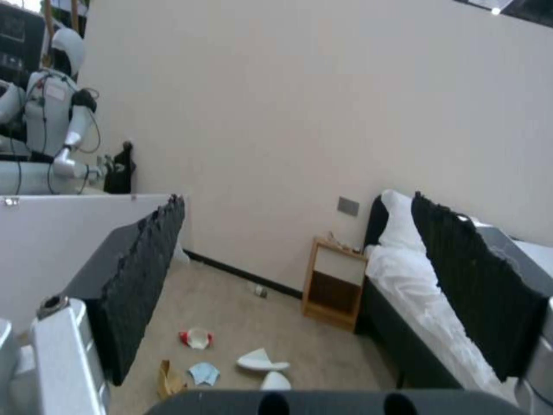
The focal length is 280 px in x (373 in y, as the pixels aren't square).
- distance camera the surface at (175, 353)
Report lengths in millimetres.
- I'd estimate 1270 mm.
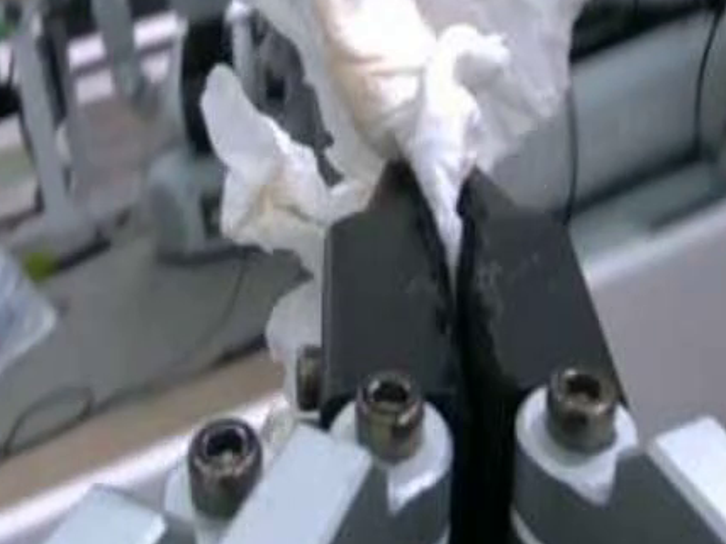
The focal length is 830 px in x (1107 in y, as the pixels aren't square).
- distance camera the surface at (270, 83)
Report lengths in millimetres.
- I'd estimate 2143 mm.
